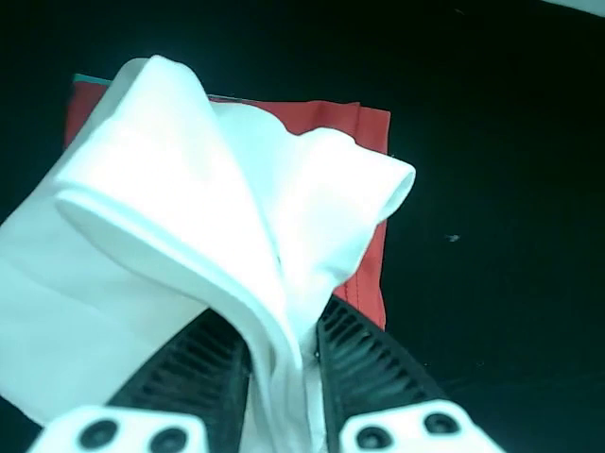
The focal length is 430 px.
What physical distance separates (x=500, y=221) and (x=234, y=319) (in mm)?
273

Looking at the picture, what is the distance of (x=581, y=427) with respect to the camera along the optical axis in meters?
0.316

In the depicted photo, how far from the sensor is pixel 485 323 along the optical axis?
0.307m

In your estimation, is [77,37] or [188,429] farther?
[77,37]

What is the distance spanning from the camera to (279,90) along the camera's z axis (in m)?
0.289

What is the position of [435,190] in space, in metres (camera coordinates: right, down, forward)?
(0.100, -0.022, 0.312)

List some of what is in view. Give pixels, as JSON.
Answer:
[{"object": "white cotton shirt", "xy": [171, 189]}]

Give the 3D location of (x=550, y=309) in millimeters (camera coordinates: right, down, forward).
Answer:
(190, 67, 324)

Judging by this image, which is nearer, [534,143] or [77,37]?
[77,37]

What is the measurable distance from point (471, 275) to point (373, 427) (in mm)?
259

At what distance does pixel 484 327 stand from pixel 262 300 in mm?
250

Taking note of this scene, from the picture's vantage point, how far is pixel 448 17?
1.099 ft

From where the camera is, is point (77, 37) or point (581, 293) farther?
point (581, 293)

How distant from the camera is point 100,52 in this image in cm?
26.1

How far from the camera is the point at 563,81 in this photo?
1.174 ft

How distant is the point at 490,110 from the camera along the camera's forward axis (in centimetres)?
33.4

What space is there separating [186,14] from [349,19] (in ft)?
0.376

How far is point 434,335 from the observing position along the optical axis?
0.969 ft
